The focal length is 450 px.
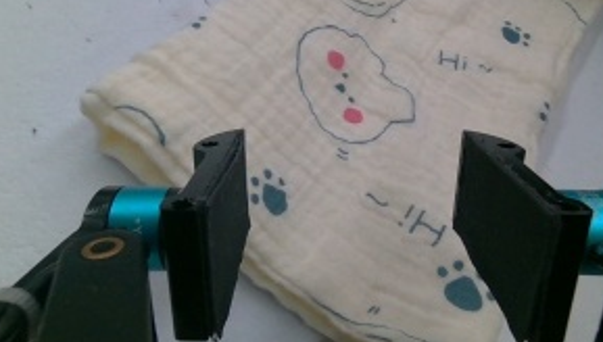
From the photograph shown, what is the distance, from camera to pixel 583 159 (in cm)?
19.4

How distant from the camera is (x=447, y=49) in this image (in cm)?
21.3

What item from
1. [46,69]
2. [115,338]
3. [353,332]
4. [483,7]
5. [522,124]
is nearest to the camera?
[115,338]

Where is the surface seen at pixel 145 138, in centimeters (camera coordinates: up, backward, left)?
(1.0, -13.4, 4.6)

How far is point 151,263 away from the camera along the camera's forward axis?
7.7cm

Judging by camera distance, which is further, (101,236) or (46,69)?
(46,69)

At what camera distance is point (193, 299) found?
7.3 cm

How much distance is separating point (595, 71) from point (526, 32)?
0.137ft

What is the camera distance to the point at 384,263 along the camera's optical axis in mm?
144

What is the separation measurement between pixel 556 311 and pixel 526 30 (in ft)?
0.658

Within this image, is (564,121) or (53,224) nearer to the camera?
(53,224)

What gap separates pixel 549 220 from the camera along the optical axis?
70 millimetres

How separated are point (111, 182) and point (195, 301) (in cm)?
9.0

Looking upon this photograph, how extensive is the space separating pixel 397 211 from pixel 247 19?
0.092 meters

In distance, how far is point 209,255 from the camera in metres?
0.073

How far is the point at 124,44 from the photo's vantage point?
0.183 meters

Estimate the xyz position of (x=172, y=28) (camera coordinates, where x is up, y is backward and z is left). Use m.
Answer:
(0.062, -0.193, 0.056)

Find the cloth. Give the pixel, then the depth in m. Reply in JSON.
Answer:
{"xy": [368, 90], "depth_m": 0.185}
